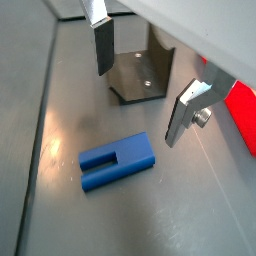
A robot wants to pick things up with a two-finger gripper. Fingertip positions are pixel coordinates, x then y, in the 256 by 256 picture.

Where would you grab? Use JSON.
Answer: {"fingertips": [[111, 140], [123, 188]]}

